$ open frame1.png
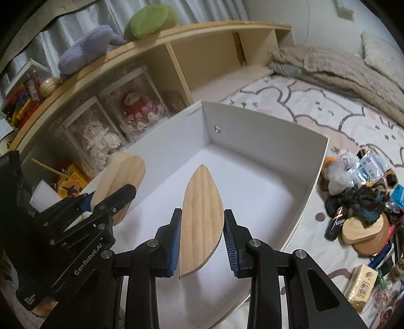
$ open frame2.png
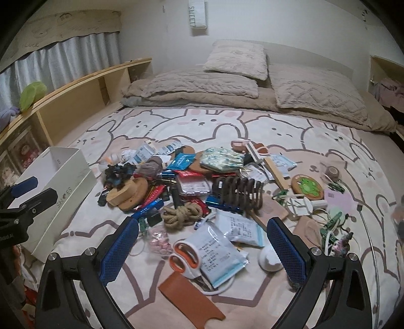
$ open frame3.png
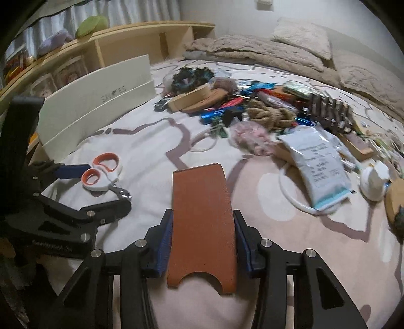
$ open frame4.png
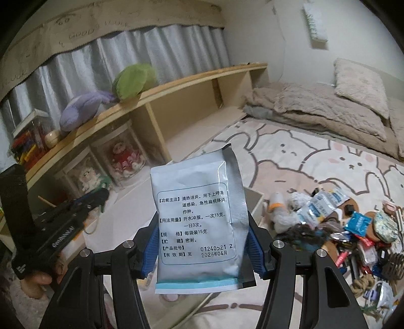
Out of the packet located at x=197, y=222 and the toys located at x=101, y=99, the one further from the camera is the toys.
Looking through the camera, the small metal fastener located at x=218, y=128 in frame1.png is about 33.7 cm away.
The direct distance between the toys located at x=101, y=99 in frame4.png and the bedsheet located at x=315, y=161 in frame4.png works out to 70.1 cm.
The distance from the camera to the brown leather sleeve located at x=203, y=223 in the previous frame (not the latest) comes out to 10.7 cm.
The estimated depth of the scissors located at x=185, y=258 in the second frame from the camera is 22.3 cm.
